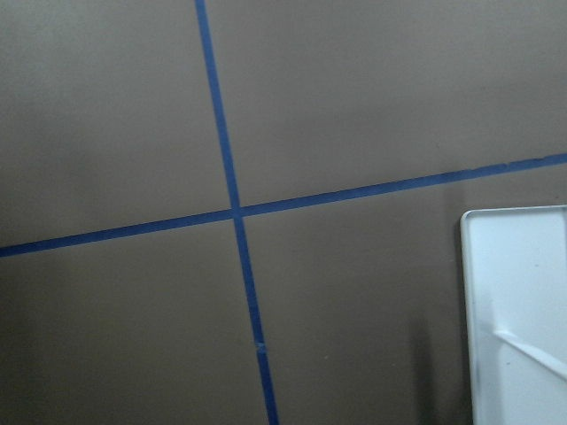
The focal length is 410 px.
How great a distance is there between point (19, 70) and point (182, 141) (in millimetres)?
184

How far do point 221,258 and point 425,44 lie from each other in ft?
0.952

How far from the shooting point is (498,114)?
0.399m

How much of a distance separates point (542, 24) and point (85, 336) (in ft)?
1.791

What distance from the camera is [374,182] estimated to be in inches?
15.90

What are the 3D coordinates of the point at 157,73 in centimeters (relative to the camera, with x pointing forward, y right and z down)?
(41.2, -12.7, -14.2)

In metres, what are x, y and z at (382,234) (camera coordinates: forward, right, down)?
(0.403, 0.096, 0.019)

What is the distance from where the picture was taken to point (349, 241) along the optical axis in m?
0.404

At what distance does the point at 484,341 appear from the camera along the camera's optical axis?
397 millimetres

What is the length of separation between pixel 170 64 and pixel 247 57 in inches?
3.05

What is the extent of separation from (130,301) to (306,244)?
184 millimetres

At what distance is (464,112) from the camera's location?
1.314 ft

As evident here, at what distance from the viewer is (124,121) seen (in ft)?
1.355

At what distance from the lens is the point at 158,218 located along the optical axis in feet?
1.349

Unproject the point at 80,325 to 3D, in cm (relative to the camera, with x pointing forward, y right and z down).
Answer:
(41.4, -20.5, 11.1)

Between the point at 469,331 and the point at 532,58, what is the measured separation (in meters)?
0.271

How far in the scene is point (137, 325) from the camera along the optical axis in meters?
0.412

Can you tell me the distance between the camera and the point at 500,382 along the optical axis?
0.396 metres
